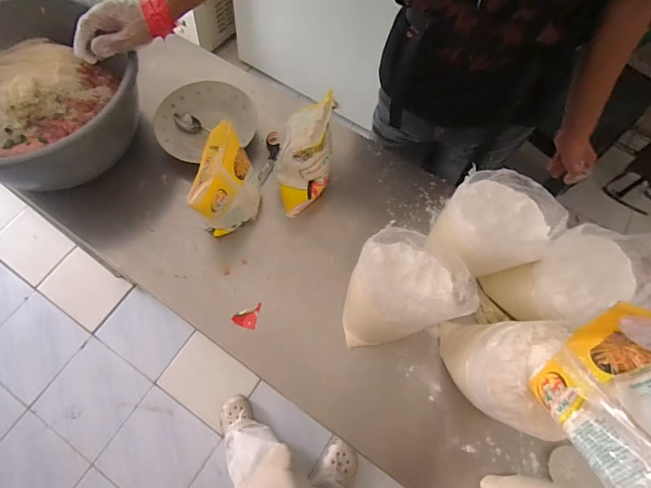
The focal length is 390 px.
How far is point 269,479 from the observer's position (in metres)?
0.757

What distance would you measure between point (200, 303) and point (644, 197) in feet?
6.218

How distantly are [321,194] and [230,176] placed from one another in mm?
189

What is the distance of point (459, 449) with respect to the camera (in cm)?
59.1

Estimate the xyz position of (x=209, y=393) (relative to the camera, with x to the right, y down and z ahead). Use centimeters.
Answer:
(-41.1, 52.2, 132.1)

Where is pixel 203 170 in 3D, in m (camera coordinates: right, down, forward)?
(-0.195, -0.117, 0.597)

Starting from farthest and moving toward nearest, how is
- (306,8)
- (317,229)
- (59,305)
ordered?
(306,8) > (59,305) > (317,229)

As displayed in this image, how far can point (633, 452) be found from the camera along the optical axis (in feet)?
1.113

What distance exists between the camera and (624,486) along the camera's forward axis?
336mm

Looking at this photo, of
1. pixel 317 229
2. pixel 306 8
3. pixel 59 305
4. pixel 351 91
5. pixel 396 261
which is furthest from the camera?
pixel 351 91

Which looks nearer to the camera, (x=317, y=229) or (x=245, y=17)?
(x=317, y=229)

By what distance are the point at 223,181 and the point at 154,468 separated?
1.129 metres

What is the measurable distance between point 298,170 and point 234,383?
0.982 metres

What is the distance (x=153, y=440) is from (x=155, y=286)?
35.10 inches

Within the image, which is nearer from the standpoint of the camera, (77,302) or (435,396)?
(435,396)

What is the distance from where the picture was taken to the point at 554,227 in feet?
1.836

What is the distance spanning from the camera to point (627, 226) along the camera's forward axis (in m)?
1.788

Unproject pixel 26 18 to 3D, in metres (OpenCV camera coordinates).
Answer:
(-0.561, -0.425, 0.673)

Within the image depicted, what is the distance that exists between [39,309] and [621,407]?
165.3 cm

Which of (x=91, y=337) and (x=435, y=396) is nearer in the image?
(x=435, y=396)

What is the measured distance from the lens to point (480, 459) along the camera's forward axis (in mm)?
586

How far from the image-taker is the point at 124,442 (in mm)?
1237

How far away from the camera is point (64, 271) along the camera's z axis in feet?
4.512
